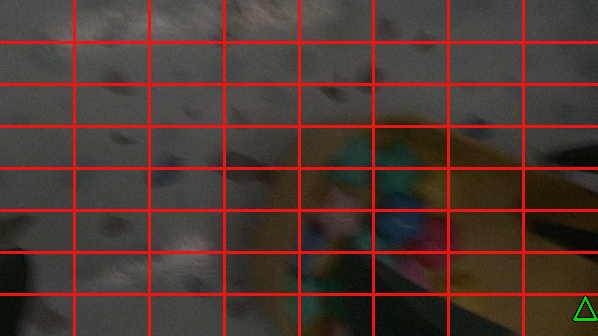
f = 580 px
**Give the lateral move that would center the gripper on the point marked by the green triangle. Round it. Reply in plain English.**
The side-to-side move that centers the gripper on the point marked by the green triangle is 19 cm right.

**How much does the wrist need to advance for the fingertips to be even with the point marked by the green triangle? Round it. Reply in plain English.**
For the fingertips to be even with the point marked by the green triangle, the arm must advance 6 cm.

